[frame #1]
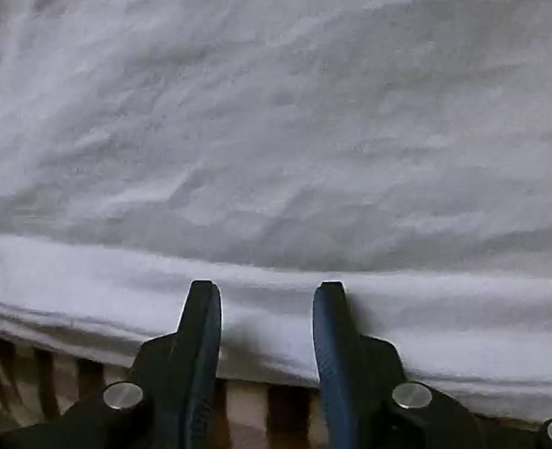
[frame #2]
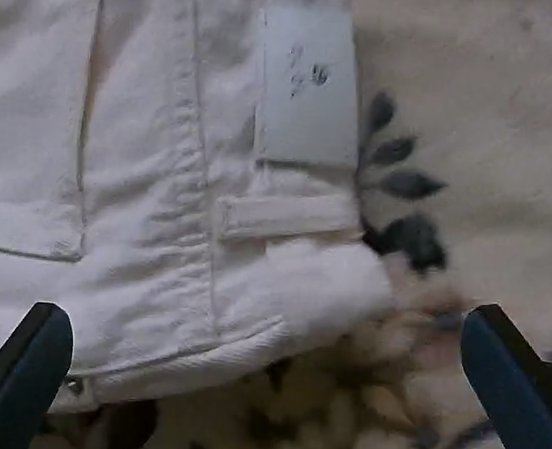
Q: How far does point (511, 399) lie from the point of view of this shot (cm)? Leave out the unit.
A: 8.4
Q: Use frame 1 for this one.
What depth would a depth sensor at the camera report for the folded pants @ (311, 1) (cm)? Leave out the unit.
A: 10.8
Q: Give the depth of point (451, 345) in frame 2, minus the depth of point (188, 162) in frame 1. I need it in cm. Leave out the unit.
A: 2.9
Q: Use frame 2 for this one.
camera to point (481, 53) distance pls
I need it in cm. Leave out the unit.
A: 18.6
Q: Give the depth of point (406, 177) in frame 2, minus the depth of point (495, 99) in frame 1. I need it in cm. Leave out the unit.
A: 7.0
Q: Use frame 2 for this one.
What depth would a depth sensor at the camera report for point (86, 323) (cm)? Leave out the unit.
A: 11.4
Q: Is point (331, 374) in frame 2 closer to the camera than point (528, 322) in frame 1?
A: No.
